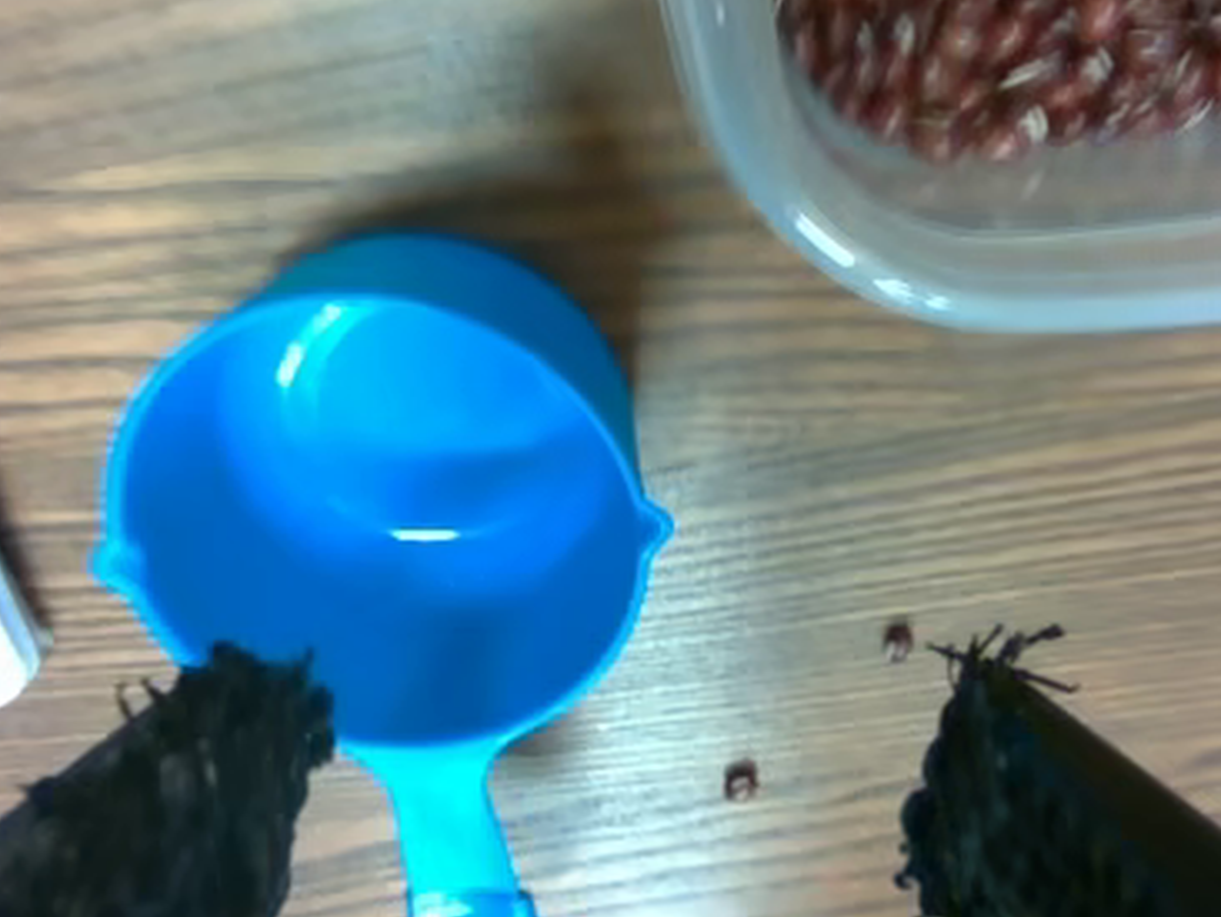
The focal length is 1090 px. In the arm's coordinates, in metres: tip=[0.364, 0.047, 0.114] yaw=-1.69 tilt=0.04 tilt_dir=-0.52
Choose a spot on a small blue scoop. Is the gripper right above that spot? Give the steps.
Small blue scoop: pixel (378, 508)
Going straight down, the gripper lands at: (625, 259)
Gap right in the picture ≈ -0.050 m
Gap up in the picture ≈ -0.051 m
Picture right, in the arm's axes = (cos(yaw), sin(yaw)) = (cos(-1.69), sin(-1.69)) = (-0.119, -0.993)
Picture up, in the arm's axes = (-sin(yaw), cos(yaw)) = (0.993, -0.119)
Move = gap right × picture right + gap up × picture up = -0.050 × (-0.119, -0.993) + (-0.051) × (0.993, -0.119) = (-0.045, 0.056) m
New position = tip + move = (0.364, 0.047) + (-0.045, 0.056) = (0.319, 0.103) m
Length of the move = √((-0.045)² + 0.056²) = 0.072 m
Lined up (within 0.02 m)? 0.072 ≥ 0.02, so no
